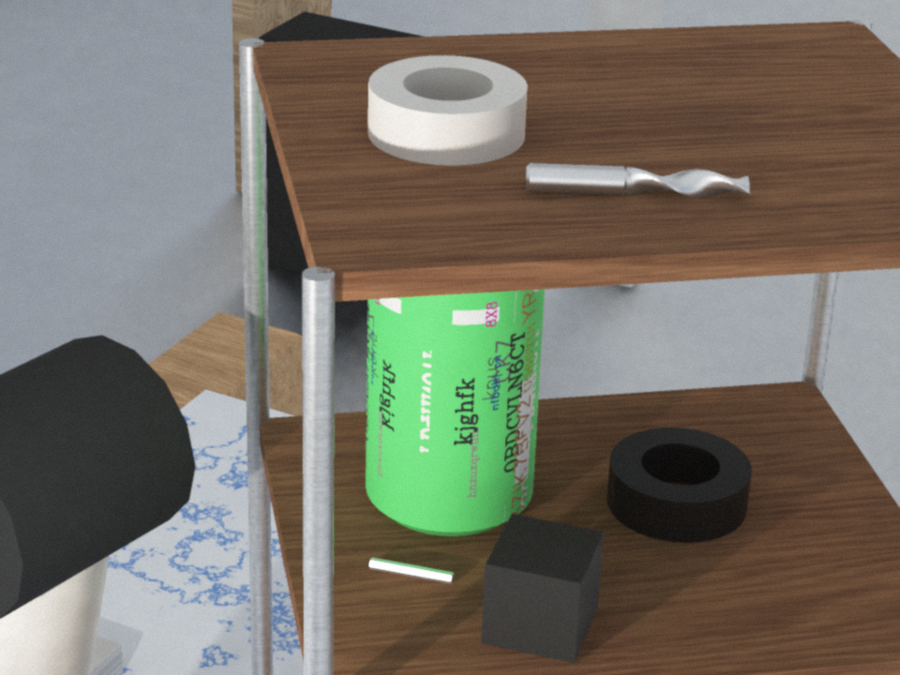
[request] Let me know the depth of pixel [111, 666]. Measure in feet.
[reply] Approximately 4.2 feet
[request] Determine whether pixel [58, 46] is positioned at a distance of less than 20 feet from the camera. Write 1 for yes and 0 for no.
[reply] 1
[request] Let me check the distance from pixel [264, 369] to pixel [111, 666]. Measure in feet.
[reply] Approximately 1.5 feet
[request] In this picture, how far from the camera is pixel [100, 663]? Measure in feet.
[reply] Approximately 4.2 feet
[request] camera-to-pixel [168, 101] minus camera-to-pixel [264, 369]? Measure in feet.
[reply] Approximately 9.9 feet
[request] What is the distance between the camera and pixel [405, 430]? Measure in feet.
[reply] Approximately 2.6 feet
